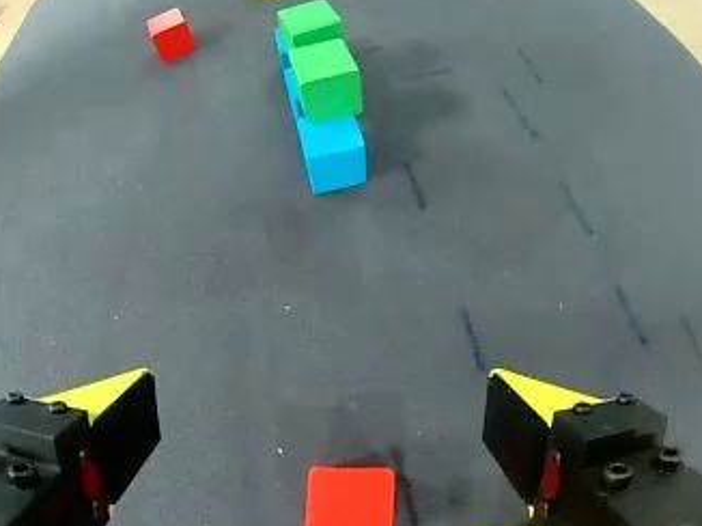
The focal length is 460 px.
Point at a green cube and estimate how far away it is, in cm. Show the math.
Pixel: (326, 70)
Endpoints: (298, 87), (359, 74)
Size in the image = sqrt((359 - 298)^2 + (87 - 74)^2) = 62 px
Physical size ≈ 3.0 cm
Distance from the camera = focal length * physical size / size in the image = 460 * 3.0 / 62 = 22.3 cm
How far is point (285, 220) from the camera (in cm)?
23.8
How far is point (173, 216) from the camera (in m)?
0.247
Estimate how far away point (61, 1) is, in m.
0.454
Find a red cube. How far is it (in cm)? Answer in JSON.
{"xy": [166, 29], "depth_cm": 31.1}
